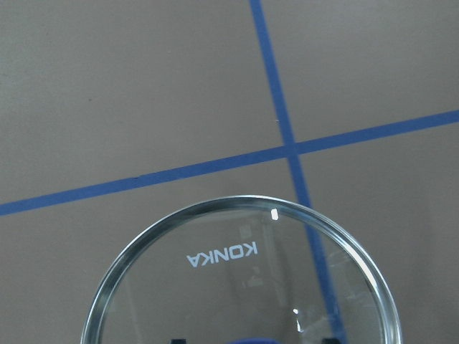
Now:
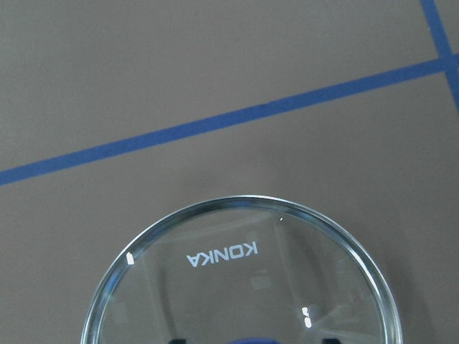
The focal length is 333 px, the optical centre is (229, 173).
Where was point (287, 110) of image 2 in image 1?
[154, 183]
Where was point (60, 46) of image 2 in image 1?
out of view
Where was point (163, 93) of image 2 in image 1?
[57, 164]
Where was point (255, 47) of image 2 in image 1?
[134, 130]
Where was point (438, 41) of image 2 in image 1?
[284, 131]
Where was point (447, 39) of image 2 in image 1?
[292, 129]
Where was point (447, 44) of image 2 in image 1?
[291, 134]
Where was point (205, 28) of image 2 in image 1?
[96, 112]
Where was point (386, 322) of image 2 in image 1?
moved
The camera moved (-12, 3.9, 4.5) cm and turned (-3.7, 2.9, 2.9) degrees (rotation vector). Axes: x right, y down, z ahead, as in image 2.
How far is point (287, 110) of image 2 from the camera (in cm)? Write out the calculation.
In image 1: (154, 183)
Lens distortion: small
With the camera's turn undone = (154, 183) rotated by (3.7, -2.9, -2.9) degrees = (136, 166)
Shift in x = 136 - 287 = -151 px
Pixels from centre = 136 - 229 = -93 px
Depth = (focal length × move right - pixels from centre × move ahead) / shift = (333 × (-12) - (-93) × 4.5) / (-151) = (-3996 - (-418.5)) / (-151) = -3577.5 / (-151) = 23.7 cm
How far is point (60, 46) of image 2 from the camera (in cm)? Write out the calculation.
In image 1: out of view, so can't triangulate
Depth ≈ 24.6 cm
